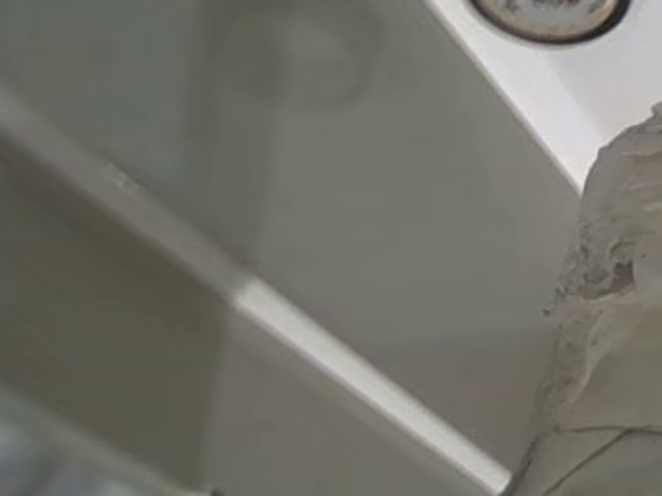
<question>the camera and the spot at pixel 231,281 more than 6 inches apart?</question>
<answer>yes</answer>
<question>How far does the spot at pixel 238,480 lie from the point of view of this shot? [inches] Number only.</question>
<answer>12.4</answer>
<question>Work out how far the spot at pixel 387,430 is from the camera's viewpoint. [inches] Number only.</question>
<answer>14.5</answer>
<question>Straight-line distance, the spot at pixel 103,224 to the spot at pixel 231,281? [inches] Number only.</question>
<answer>1.7</answer>
